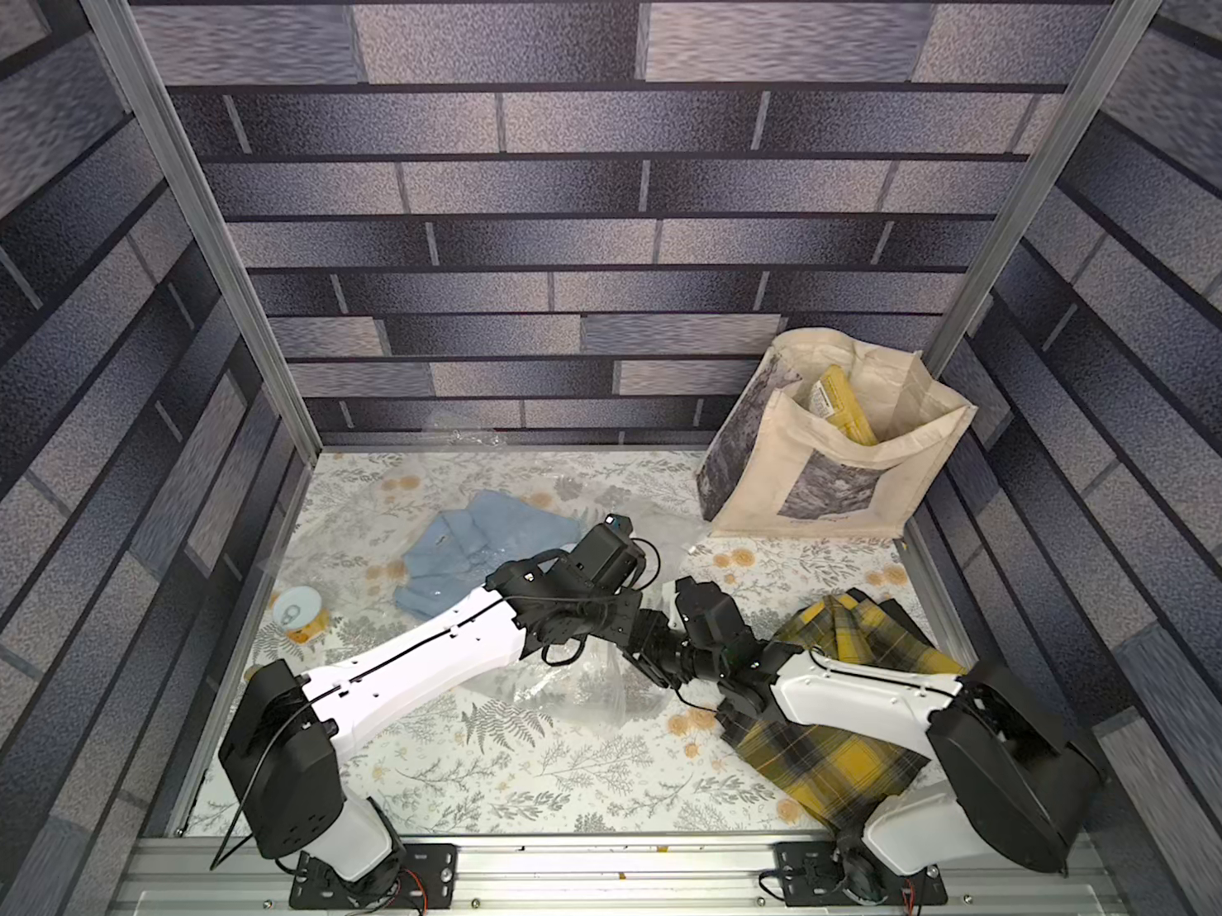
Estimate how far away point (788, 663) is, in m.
0.642
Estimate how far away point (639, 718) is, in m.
0.888
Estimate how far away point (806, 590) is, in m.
1.027
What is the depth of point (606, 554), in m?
0.590
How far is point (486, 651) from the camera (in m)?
0.515
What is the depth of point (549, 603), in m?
0.551
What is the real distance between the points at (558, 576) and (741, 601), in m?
0.510
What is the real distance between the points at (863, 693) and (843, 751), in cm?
32.2
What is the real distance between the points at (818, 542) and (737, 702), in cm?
51.8
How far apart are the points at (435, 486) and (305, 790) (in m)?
0.799
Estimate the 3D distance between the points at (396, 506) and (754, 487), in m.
0.658
